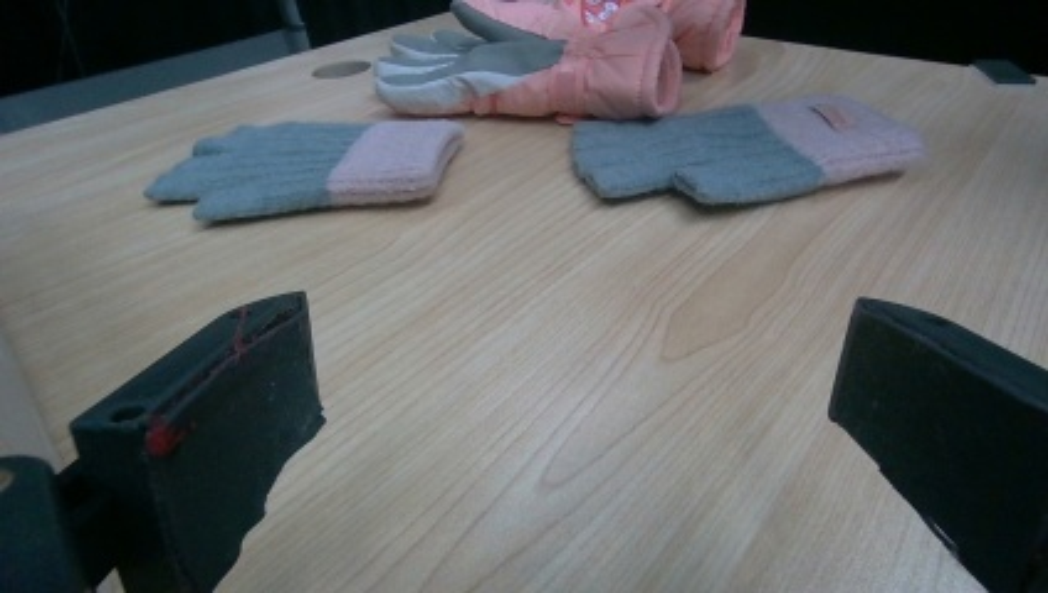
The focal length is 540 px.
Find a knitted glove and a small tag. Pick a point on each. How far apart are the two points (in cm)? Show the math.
Knitted glove: pixel (285, 166), depth ≈ 27.9 cm
Small tag: pixel (834, 117), depth ≈ 27.8 cm
Offset across the image ≈ 28.8 cm
Depth offset = 27.9 − 27.8 = 0.1 cm
Straight-line distance = √(offset across the image² + depth offset²) = √(28.8² + 0.1²) = 28.8 cm
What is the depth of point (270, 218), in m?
0.261
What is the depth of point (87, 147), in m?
0.353
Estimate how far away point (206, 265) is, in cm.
23.2
